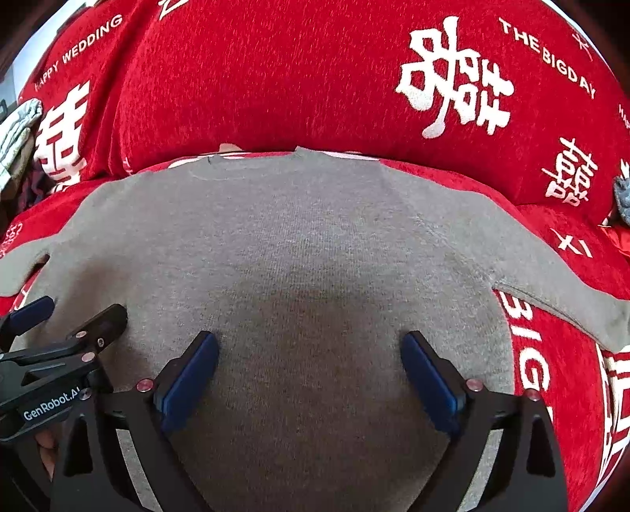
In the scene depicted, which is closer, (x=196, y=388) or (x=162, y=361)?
(x=196, y=388)

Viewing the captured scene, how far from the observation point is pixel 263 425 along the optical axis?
85 millimetres

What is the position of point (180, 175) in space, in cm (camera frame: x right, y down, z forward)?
(-16.5, -12.0, 26.2)

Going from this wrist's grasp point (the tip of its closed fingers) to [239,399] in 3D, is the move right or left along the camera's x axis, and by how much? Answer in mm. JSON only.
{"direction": "left", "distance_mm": 31}

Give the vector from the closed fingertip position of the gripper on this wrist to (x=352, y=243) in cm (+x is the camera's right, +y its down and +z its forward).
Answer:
(2.7, -5.3, 2.9)

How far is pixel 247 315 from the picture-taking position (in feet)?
0.397

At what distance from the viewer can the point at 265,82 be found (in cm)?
23.9

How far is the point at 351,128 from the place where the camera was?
280 millimetres

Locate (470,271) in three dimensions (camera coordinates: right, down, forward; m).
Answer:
(0.108, 0.002, 0.136)

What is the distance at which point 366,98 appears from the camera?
0.793ft

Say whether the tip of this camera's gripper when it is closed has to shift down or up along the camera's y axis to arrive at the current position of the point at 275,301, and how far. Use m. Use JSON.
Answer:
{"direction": "up", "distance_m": 0.019}

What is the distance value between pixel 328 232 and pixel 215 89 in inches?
10.75

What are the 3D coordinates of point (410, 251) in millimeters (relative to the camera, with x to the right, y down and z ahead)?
(68, -11, 152)

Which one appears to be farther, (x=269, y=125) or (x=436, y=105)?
(x=269, y=125)

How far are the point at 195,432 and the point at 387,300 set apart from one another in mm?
116

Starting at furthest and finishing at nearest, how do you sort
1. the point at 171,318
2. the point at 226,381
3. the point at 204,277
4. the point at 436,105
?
the point at 436,105
the point at 204,277
the point at 171,318
the point at 226,381

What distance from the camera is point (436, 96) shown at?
0.717 ft

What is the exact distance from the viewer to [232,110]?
271 mm

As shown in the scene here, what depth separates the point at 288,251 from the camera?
15.3cm

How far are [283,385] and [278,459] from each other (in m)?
0.034

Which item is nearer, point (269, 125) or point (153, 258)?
point (153, 258)

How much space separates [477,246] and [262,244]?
0.163m

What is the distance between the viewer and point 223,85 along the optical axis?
242 mm

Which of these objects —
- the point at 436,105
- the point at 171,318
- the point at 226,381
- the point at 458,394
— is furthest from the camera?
the point at 436,105

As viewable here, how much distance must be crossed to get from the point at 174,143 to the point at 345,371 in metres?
0.411

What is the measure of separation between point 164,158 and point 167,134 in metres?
0.058

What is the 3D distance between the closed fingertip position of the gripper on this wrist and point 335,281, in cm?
3.3
